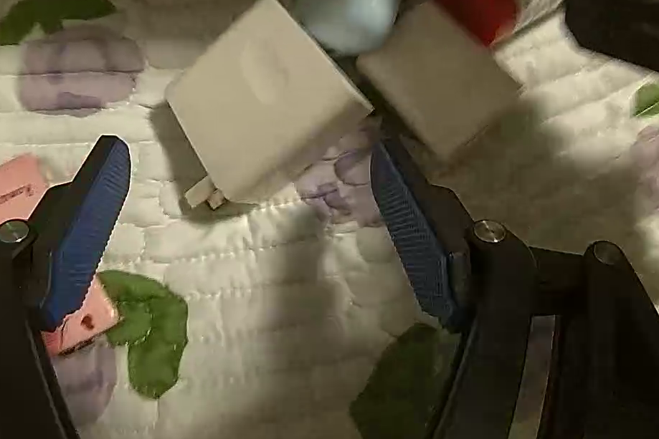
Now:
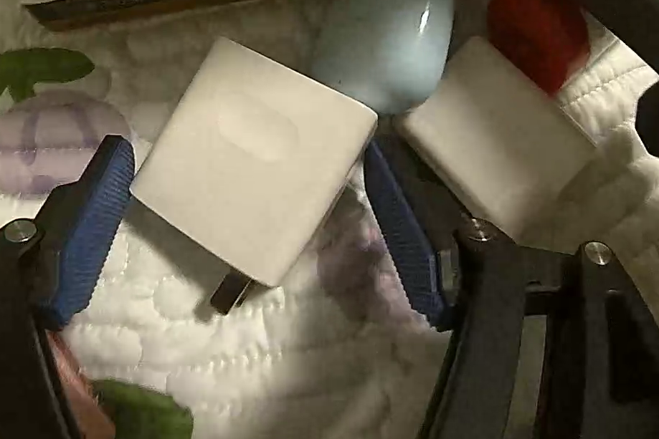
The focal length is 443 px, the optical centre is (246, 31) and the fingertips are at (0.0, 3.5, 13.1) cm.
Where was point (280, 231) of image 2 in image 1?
[268, 157]
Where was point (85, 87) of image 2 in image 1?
[107, 24]
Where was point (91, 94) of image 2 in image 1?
[112, 29]
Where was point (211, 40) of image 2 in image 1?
out of view
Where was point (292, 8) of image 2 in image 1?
out of view
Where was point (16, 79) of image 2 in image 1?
[45, 16]
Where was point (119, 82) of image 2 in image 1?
[136, 20]
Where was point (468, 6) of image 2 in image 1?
out of view
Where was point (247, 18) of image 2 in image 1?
out of view
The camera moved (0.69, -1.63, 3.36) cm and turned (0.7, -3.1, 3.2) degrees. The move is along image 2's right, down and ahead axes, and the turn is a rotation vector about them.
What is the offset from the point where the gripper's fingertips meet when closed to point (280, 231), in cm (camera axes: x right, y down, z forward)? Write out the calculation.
In image 1: (268, 157)
Lens distortion: too large to triangulate
Depth by eye ≈ 9.6 cm
Right of the camera ≈ 0.8 cm
Down from the camera ≈ 4.7 cm
Offset = (right, down, depth) − fingertips = (0.8, 4.7, 9.6) − (0.0, 3.5, 13.1) = (0.8, 1.2, -3.5) cm
Is that point where the fingertips would close? maybe
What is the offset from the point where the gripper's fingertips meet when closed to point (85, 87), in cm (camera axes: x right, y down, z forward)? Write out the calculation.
In image 1: (107, 24)
Lens distortion: too large to triangulate
Depth by eye ≈ 13.9 cm
Right of the camera ≈ -5.3 cm
Down from the camera ≈ 1.9 cm
Offset = (right, down, depth) − fingertips = (-5.3, 1.9, 13.9) − (0.0, 3.5, 13.1) = (-5.3, -1.6, 0.8) cm
Is that point where the fingertips would close? no
